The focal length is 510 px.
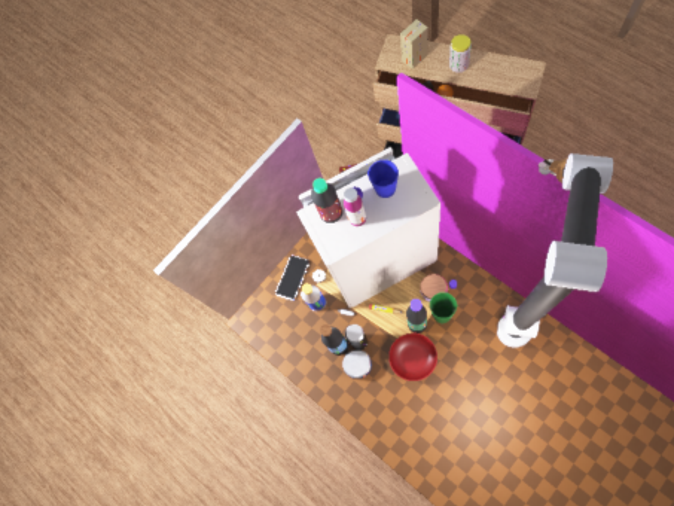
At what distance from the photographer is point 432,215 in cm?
128.9

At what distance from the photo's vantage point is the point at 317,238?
1278mm

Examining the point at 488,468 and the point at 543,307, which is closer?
the point at 543,307

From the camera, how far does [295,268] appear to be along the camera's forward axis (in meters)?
1.69

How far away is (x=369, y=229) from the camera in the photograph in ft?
4.15

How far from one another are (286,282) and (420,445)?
66.3cm

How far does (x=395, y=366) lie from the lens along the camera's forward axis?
1506mm

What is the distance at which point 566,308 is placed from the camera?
2069mm

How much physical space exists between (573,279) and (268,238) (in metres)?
1.36

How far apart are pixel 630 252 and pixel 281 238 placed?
1273 millimetres

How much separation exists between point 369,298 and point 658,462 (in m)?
0.94

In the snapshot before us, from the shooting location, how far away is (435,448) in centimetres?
142.1

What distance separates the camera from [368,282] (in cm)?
148.5

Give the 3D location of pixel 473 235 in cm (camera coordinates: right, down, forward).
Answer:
(58.6, -7.4, 215.6)

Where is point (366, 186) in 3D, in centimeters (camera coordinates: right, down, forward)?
(7.6, -16.7, 130.8)

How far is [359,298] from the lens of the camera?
1573 mm

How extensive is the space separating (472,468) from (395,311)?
20.02 inches

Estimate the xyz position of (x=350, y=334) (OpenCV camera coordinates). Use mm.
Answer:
(38, 233, 1449)

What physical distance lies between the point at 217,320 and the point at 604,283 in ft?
6.07
